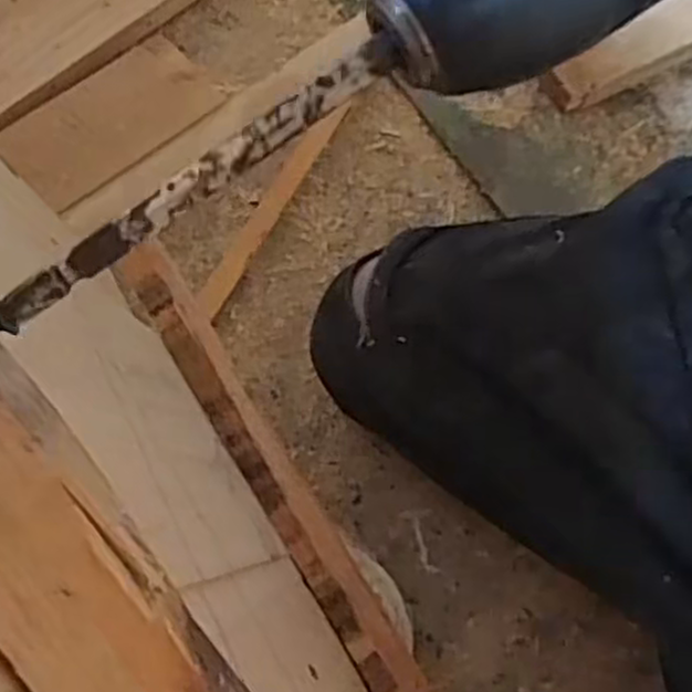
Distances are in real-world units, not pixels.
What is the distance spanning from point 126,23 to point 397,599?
578 millimetres

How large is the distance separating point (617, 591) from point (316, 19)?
0.613 metres

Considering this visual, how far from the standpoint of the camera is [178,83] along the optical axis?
0.765 m

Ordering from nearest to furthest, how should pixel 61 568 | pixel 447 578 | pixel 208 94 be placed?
pixel 61 568, pixel 447 578, pixel 208 94

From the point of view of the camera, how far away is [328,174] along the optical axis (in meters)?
0.786

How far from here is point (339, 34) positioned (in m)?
0.849

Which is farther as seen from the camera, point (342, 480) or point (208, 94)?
point (208, 94)

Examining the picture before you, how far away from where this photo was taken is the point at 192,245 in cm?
73.0

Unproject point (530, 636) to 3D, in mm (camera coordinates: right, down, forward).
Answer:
(134, 221, 669)

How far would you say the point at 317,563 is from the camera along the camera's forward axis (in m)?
0.486

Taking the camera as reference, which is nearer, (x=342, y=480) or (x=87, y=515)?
(x=87, y=515)

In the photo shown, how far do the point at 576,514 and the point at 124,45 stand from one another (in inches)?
23.10

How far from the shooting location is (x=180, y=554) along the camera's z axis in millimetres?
273

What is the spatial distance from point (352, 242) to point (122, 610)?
2.088ft

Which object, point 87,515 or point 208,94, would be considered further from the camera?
point 208,94

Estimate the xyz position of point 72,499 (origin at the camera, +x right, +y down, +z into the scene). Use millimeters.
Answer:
(-49, 27, 141)

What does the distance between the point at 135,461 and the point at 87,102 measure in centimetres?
53.7

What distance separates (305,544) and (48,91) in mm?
509

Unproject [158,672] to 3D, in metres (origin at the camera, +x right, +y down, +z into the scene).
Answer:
(-0.034, 0.058, 0.146)

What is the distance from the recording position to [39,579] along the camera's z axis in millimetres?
133

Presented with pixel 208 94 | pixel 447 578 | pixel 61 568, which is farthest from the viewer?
pixel 208 94

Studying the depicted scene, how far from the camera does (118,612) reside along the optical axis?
14.2 centimetres

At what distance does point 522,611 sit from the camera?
67.4 centimetres
